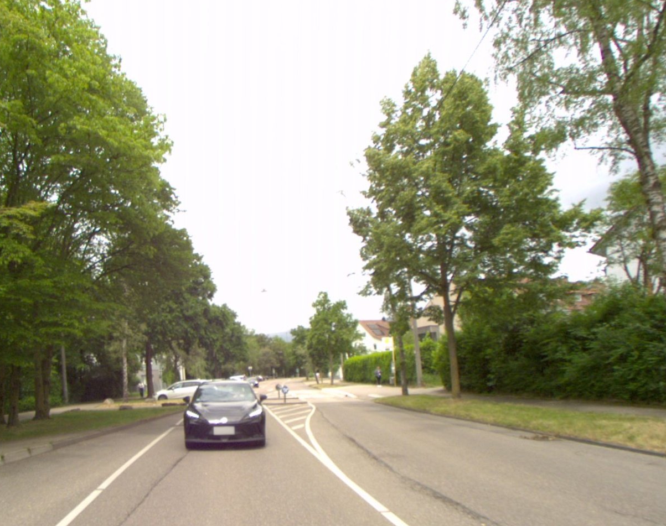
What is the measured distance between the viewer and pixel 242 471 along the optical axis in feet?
26.1

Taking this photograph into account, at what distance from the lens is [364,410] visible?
21.6 m

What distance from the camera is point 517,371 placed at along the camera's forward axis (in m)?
23.3

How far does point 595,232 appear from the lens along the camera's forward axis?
2042cm

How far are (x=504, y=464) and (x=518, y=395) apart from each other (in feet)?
49.4

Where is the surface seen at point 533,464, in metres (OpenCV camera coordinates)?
(3.29, 3.43, 9.04)

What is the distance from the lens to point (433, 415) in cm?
1849

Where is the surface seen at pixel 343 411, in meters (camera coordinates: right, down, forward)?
(0.38, 6.08, 20.86)

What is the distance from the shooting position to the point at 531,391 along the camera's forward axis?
22.3 meters

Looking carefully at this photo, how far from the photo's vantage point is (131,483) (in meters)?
7.00

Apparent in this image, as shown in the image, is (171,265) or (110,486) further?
(171,265)

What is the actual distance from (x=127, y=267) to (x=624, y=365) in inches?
739

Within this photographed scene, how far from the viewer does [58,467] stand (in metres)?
8.39

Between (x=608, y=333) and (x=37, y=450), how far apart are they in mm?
17013

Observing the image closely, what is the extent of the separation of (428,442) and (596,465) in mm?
3548

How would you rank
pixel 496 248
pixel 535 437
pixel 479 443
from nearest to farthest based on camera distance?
pixel 479 443
pixel 535 437
pixel 496 248

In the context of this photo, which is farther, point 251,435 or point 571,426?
point 571,426

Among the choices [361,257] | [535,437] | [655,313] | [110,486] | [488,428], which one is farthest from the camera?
[361,257]

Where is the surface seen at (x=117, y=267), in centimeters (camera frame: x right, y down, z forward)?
(-964, -4, 2156)

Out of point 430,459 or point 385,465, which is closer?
point 385,465

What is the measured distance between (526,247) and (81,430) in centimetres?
1717

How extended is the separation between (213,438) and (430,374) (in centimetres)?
2637

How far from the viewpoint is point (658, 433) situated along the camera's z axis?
1099cm
